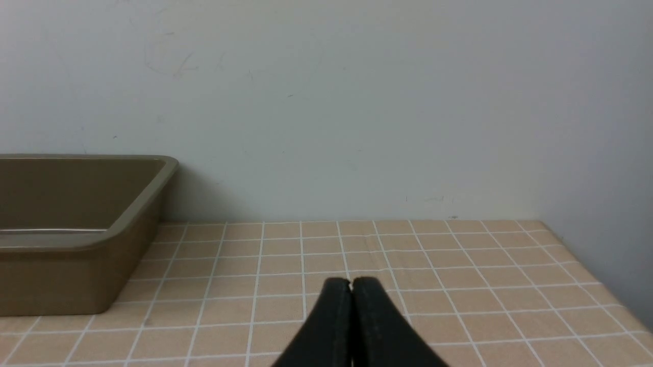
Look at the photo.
### How far back from the lens is the box? Tell me briefly. Don't guess: give "absent" if it isn't shown.
Close to 36.8 cm.

